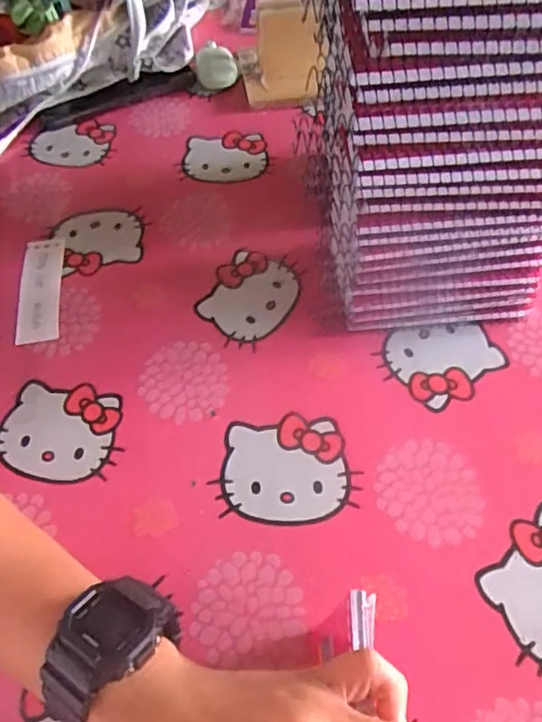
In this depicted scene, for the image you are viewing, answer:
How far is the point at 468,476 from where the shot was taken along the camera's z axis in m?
0.40

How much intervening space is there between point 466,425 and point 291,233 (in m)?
0.21

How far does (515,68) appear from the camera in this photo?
312 mm

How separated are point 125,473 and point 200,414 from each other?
63mm

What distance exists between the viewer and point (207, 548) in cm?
36.9

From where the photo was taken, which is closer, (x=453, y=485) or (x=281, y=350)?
(x=453, y=485)

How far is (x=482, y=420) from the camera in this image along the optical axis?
0.42 meters

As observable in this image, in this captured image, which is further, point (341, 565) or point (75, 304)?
point (75, 304)

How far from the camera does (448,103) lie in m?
0.33

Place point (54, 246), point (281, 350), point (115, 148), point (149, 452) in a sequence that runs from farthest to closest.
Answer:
1. point (115, 148)
2. point (54, 246)
3. point (281, 350)
4. point (149, 452)

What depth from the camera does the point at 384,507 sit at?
0.39 metres

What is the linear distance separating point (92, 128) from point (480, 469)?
471 mm

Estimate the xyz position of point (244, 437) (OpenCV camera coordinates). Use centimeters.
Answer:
(-1.8, 5.0, 41.2)

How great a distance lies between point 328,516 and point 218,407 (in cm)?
10.3

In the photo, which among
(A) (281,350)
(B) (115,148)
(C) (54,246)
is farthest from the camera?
(B) (115,148)

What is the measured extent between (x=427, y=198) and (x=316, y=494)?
19.0 centimetres

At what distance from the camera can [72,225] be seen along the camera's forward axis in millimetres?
524

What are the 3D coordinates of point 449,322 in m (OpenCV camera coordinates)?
(0.129, -0.028, 0.458)

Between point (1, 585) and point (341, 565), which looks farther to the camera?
point (341, 565)

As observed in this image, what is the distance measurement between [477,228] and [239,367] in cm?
18.2

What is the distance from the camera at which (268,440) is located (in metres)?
0.41

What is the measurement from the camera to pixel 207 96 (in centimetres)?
63.8

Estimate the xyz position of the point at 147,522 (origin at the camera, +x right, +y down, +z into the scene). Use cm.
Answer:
(-7.5, 9.8, 37.8)
